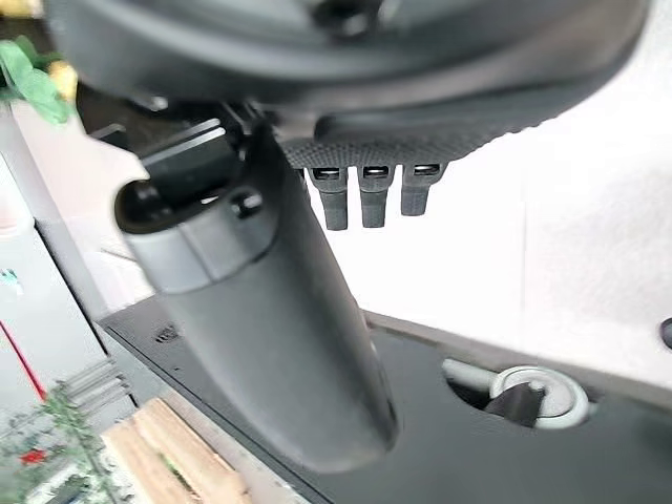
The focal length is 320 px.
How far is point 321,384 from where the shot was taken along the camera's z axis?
6.8cm

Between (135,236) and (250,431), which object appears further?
(250,431)

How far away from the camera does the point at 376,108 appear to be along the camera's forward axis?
0.172 ft

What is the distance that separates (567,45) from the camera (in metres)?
0.044

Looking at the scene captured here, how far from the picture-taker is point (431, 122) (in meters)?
0.056

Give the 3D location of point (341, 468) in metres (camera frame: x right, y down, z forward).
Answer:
(0.002, 0.054, 0.083)

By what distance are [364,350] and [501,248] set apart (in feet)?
1.727

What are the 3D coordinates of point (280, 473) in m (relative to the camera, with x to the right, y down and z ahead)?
(-0.081, 0.326, 0.486)

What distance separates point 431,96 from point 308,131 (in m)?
0.024

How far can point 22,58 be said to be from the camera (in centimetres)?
14.8

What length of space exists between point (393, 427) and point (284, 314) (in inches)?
2.17

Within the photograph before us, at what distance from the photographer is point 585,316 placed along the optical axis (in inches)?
19.43

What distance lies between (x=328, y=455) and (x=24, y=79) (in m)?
0.209

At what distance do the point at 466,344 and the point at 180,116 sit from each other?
0.689 meters

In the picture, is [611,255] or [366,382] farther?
[611,255]

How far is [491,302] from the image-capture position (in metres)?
0.580

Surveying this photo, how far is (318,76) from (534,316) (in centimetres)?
61.5

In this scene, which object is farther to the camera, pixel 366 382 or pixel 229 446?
pixel 229 446

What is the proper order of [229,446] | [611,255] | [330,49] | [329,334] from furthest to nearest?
1. [229,446]
2. [611,255]
3. [329,334]
4. [330,49]

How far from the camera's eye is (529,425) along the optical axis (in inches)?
18.65

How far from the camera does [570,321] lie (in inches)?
20.06

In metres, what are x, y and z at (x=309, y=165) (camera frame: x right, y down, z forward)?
(-0.008, -0.031, 0.103)

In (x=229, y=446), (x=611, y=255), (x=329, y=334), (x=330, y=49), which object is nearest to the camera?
(x=330, y=49)
